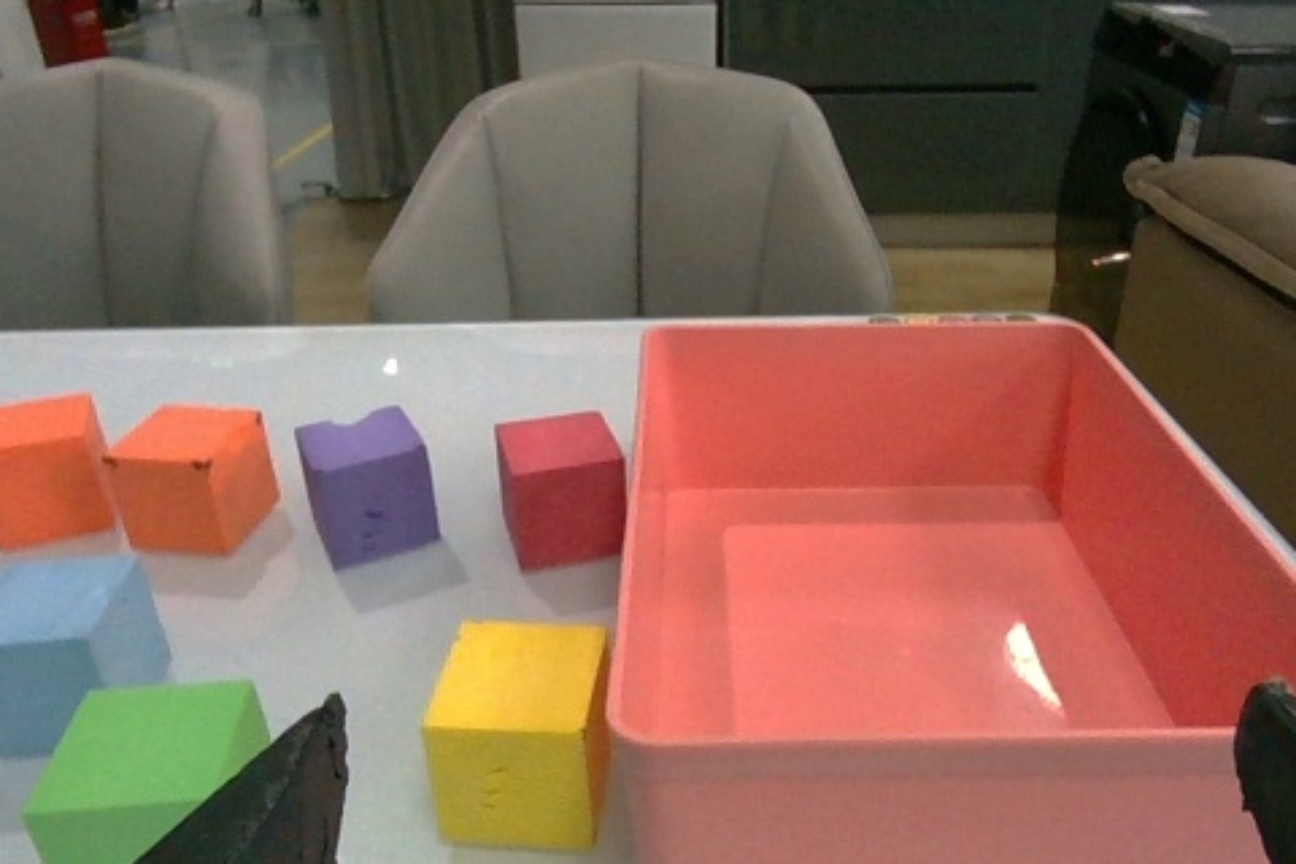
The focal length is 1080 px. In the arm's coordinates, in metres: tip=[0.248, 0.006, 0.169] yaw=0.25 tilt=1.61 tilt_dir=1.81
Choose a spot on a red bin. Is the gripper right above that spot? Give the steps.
Red bin: pixel (687, 633)
Spot straight below the gripper: below the image
Offset right in the image ≈ -0.002 m
Offset up in the image ≈ 0.360 m
Image right, in the arm's axes = (cos(yaw), sin(yaw)) = (cos(0.25), sin(0.25)) = (0.969, 0.247)
Image up, in the arm's axes = (-sin(yaw), cos(yaw)) = (-0.247, 0.969)
Move = offset right × image right + offset up × image up = -0.002 × (0.969, 0.247) + 0.360 × (-0.247, 0.969) = (-0.091, 0.348) m
Target = tip + move = (0.248, 0.006) + (-0.091, 0.348) = (0.157, 0.354) m
Distance to move = √((-0.091)² + 0.348²) = 0.360 m
Lined up (within 0.02 m)? 0.360 ≥ 0.02, so no
